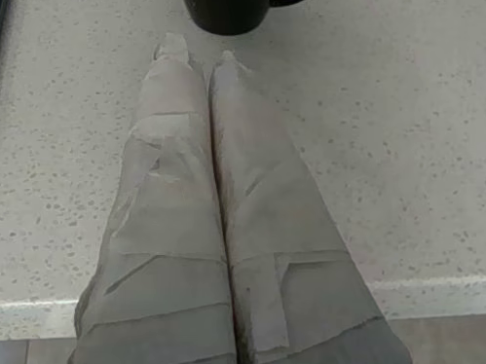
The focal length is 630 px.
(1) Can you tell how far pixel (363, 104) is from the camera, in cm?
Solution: approximately 43.6 cm
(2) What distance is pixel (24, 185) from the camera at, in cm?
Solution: approximately 37.2 cm
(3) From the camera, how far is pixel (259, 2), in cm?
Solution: approximately 46.4 cm
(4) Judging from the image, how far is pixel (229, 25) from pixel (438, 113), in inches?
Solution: approximately 6.3 in
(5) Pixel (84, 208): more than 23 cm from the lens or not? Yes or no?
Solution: yes
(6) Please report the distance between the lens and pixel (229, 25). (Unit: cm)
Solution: approximately 47.0 cm
